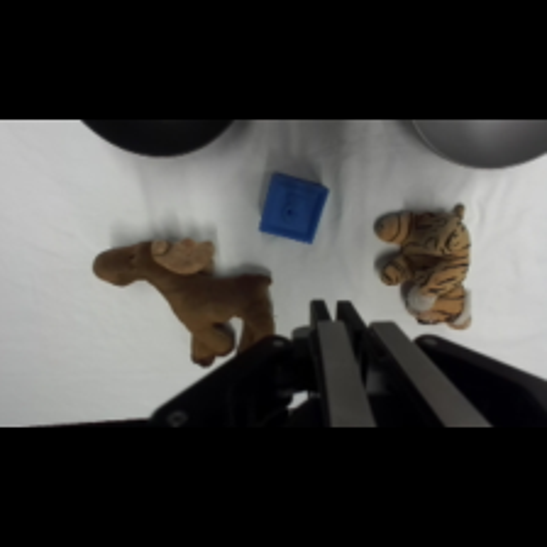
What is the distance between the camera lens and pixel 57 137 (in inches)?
12.23

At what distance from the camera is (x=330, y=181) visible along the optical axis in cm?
32.5

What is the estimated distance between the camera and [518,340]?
396 mm

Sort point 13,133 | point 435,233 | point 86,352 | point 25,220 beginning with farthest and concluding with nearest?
point 86,352 > point 25,220 > point 13,133 > point 435,233

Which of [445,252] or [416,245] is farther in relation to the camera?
[416,245]

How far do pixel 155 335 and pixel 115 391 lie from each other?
11.9 centimetres

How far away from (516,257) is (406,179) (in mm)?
171

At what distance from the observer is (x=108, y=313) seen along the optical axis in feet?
1.266

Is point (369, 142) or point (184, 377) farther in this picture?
point (184, 377)

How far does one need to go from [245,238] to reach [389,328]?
0.257 meters

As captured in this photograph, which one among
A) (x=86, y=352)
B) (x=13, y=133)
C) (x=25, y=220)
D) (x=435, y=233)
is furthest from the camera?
(x=86, y=352)

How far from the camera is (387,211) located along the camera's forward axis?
1.100 ft

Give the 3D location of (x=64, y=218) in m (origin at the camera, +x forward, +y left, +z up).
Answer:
(0.341, 0.243, 0.068)

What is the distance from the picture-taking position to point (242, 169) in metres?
0.321

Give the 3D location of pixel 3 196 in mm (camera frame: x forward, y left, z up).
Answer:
(333, 305, 91)

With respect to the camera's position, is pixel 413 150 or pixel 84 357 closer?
pixel 413 150

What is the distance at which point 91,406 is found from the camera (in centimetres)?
44.3

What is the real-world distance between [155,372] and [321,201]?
32.8 centimetres

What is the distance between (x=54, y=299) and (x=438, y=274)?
45.2 cm

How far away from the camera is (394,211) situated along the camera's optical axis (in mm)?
335

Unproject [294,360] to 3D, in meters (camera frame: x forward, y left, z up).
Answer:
(0.109, -0.007, -0.031)

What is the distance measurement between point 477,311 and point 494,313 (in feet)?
0.076

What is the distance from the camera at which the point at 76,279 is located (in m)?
0.369
